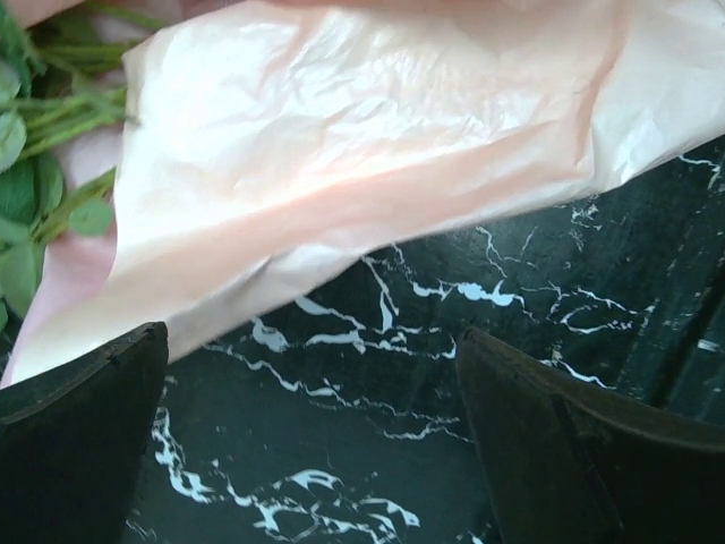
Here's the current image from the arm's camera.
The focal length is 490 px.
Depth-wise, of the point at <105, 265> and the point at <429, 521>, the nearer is the point at <105, 265>.
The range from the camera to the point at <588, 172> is 192 mm.
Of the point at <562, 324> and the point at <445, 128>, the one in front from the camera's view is the point at <445, 128>.
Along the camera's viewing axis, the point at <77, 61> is 209 mm out.
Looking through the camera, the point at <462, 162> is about 196 mm away.
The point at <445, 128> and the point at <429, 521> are 220 mm apart.
